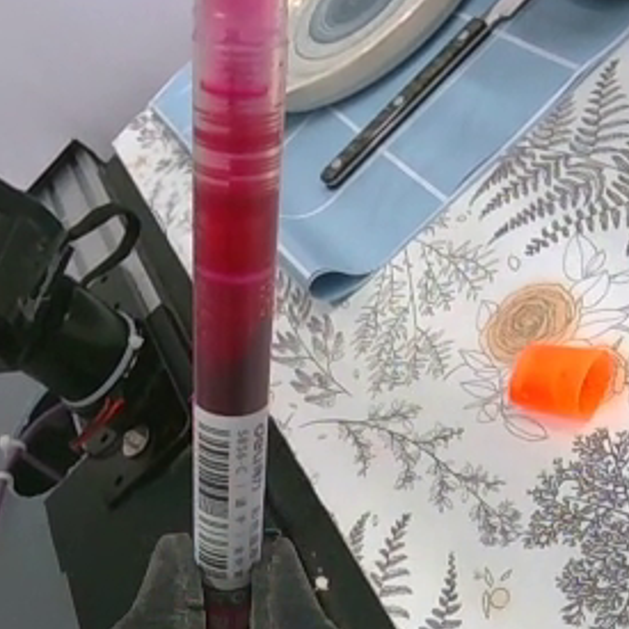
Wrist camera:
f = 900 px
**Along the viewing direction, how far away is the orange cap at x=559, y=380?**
~32.4 cm

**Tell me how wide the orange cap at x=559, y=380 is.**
~3.5 cm

